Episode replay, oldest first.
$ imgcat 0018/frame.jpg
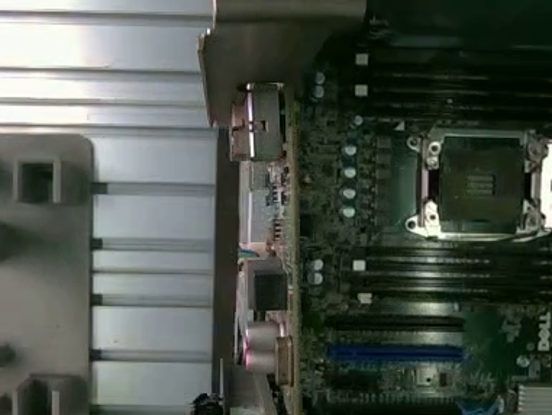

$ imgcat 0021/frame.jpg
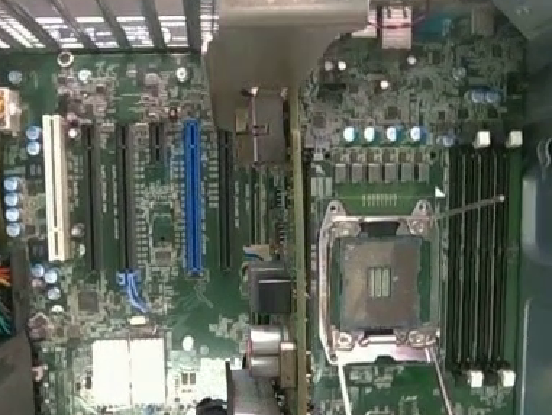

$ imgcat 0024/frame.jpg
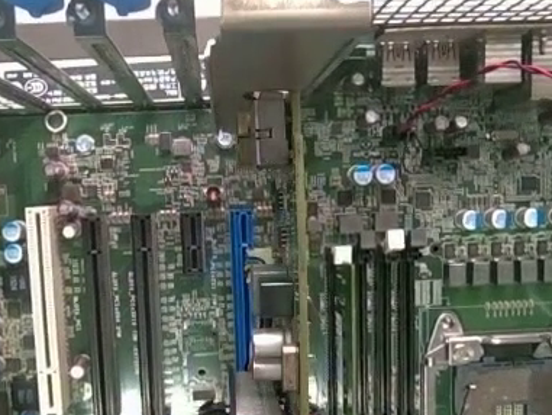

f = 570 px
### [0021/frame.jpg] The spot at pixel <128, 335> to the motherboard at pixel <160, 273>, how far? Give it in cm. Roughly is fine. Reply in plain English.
About 4 centimetres.

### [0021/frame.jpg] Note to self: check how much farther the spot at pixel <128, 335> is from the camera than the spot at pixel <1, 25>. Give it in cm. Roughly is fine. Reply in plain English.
Depth difference is 6 centimetres.

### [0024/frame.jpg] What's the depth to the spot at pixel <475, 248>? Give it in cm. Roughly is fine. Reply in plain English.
Approximately 25 centimetres.

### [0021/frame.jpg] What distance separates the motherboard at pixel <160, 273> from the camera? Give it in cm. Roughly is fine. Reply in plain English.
It's roughly 35 centimetres from the lens.

